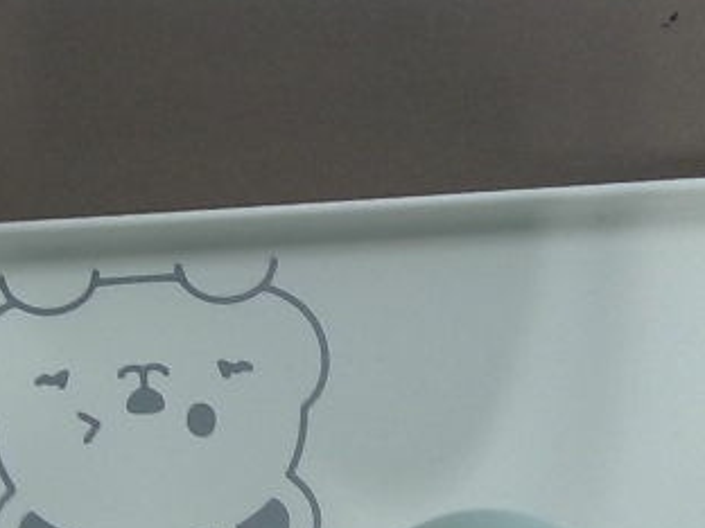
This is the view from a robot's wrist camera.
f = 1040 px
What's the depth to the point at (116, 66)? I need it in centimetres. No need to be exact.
The camera is 29 cm from the point at (116, 66).
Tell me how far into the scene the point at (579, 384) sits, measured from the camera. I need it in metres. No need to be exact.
About 0.29 m.
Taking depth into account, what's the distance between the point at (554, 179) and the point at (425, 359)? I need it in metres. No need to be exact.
Close to 0.06 m.
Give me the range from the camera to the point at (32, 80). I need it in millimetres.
Maybe 287 mm.
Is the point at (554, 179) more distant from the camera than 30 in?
No
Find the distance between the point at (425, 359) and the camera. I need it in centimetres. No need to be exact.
Around 29 cm.
